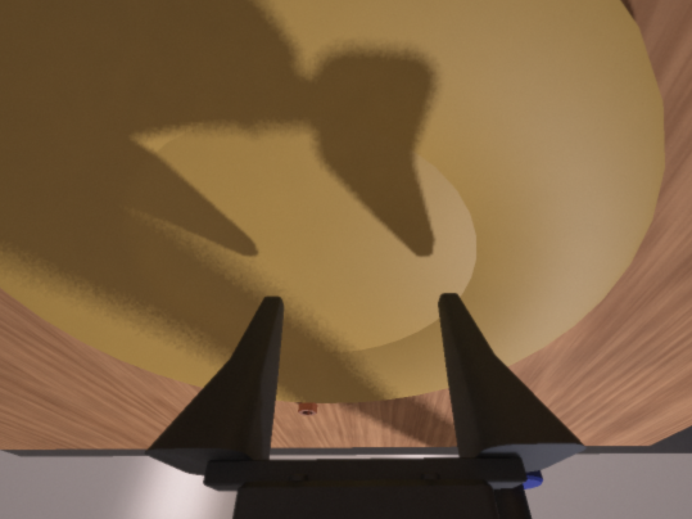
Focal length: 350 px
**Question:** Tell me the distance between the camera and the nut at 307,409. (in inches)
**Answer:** 10.5 inches

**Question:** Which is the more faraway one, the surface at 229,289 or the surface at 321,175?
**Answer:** The surface at 229,289

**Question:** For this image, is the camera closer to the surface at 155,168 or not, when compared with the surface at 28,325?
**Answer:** Yes

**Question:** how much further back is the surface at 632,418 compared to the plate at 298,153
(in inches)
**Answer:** 7.0 inches

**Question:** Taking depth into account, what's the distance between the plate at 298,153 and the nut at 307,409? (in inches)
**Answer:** 8.6 inches

